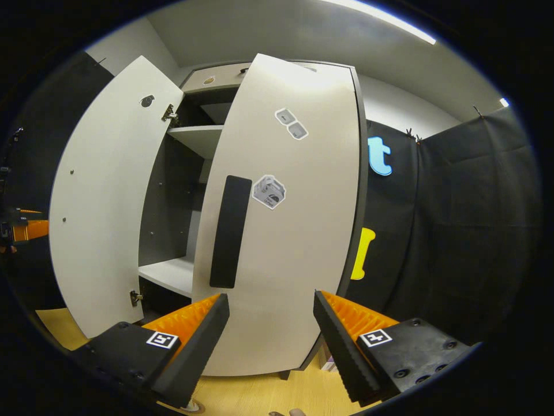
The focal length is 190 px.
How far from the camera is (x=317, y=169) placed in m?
0.306

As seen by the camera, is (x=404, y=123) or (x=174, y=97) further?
(x=404, y=123)

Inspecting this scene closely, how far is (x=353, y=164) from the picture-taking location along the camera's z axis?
0.312 m

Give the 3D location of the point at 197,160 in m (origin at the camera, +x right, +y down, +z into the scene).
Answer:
(-0.285, -0.197, 0.597)

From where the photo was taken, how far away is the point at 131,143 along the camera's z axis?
0.957ft

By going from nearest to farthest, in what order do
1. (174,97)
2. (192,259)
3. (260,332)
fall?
1. (260,332)
2. (174,97)
3. (192,259)

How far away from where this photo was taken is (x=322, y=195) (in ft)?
0.995

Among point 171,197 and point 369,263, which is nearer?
point 171,197

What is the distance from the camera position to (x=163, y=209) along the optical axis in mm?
463

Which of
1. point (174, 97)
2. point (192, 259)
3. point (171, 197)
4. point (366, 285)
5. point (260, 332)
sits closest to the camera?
point (260, 332)

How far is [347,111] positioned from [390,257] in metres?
0.895

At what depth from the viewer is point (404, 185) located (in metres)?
0.863

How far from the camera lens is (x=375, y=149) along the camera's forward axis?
0.905 m

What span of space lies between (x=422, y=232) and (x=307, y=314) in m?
0.918

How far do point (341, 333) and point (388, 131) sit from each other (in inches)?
49.26

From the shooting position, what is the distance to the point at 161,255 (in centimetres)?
46.2

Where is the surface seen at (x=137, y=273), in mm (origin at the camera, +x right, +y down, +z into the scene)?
(-361, 191, 345)

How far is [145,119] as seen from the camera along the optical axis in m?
0.305

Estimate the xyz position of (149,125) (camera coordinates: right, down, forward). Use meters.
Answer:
(-0.307, -0.232, 0.326)

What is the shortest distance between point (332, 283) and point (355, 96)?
0.460m

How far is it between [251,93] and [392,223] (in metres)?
0.951

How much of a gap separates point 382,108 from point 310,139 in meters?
1.206

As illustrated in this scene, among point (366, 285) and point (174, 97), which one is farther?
point (366, 285)
